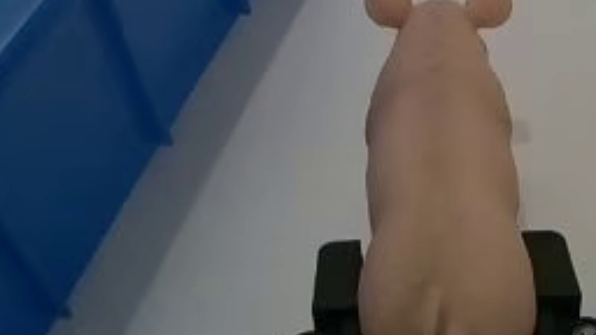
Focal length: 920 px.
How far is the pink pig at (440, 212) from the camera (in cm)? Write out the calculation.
Real size ~ 2.6 cm
Endpoints: (369, 216), (520, 209)
Size in pixels = sqrt((520 - 369)**2 + (216 - 209)**2) = 151 px
Depth = focal length * real size / size in pixels = 920 * 2.6 / 151 = 15.8 cm
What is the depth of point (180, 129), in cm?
22.6
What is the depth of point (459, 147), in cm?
16.2
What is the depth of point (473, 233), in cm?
15.2
